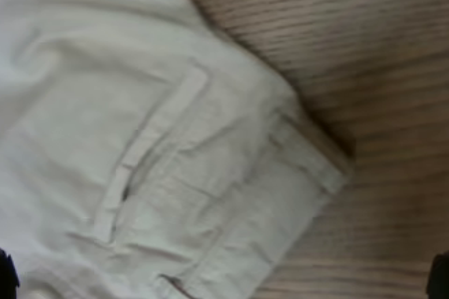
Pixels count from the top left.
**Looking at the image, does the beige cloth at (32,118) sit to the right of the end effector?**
No

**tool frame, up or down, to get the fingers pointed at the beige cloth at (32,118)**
Down

